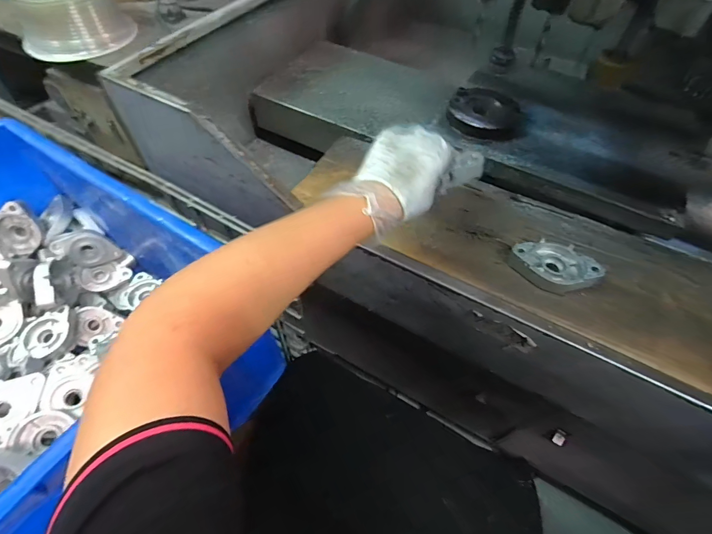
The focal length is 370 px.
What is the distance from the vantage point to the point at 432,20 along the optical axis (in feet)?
3.523

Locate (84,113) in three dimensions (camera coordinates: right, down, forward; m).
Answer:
(-0.971, -0.550, 1.323)

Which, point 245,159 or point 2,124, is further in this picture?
point 2,124

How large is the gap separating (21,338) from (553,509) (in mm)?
1306

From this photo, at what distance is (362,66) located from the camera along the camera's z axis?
0.758 m

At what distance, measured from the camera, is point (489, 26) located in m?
0.489

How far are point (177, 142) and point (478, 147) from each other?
16.75 inches

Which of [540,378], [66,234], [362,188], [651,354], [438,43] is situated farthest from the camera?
[438,43]

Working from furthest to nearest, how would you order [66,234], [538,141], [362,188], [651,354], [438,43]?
[438,43] → [66,234] → [538,141] → [651,354] → [362,188]

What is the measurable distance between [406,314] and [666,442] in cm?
33.3

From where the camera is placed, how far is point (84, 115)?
1.326 meters

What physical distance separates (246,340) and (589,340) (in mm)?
360

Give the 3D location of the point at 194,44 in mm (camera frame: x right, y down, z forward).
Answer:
(-259, -356, 593)

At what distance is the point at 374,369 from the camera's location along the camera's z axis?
3.520 feet

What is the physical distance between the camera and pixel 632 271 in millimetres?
454

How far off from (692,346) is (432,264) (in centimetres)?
30.2

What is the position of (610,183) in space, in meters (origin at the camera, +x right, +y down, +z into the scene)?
(0.363, -0.120, 0.529)

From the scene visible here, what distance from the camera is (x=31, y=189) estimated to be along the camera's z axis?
0.639 metres

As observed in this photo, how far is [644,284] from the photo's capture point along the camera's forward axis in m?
0.450

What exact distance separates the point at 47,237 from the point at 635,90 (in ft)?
3.362

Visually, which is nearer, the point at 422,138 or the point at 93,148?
the point at 422,138

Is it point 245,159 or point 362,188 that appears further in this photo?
point 245,159

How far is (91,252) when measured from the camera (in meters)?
0.655
